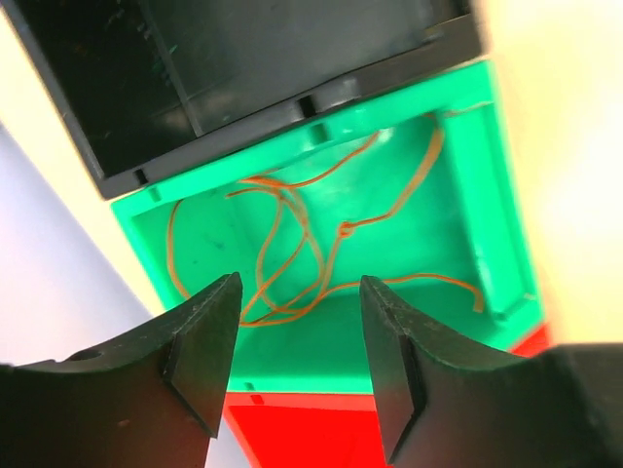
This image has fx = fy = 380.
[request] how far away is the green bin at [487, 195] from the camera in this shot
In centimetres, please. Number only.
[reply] 15.8
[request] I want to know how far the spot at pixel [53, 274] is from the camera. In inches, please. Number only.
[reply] 13.6
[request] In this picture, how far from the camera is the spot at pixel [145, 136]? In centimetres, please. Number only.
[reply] 20.7
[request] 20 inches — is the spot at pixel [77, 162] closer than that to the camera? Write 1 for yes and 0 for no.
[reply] 1
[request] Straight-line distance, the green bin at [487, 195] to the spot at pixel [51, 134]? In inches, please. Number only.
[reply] 12.7
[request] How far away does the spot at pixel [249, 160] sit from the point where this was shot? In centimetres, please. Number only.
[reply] 14.9
